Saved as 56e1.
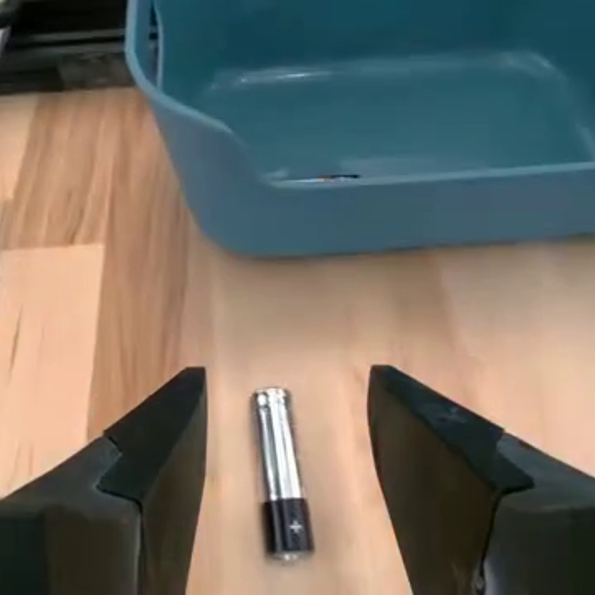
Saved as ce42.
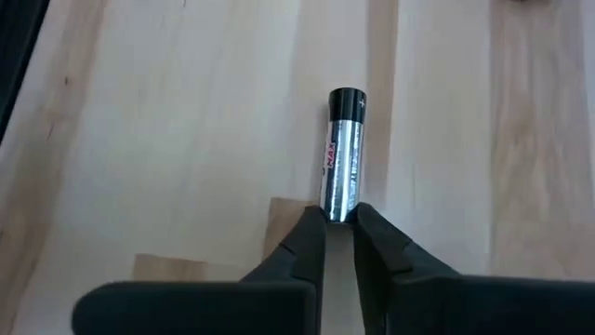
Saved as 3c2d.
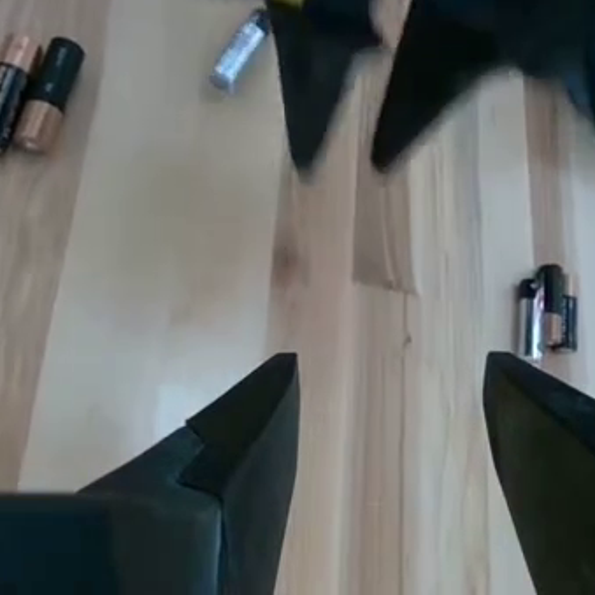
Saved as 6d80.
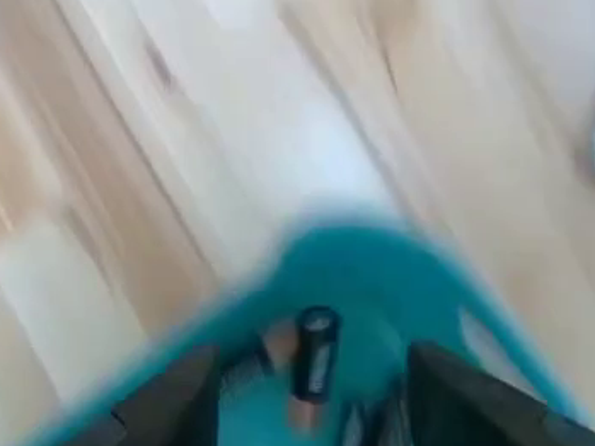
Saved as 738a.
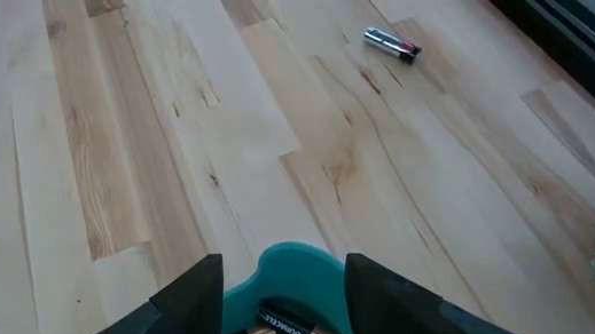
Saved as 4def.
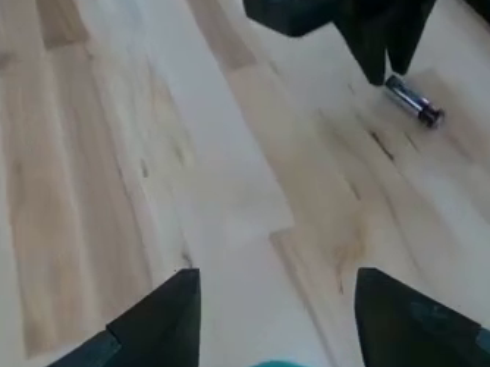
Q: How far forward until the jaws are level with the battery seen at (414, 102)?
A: The remaining forward travel before the fingers are even with the battery seen at (414, 102) is 24.9 cm.
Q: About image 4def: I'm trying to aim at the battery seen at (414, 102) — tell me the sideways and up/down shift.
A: Lining up the fingers on the battery seen at (414, 102) means moving them 12.1 cm to the right and 0.9 cm up.
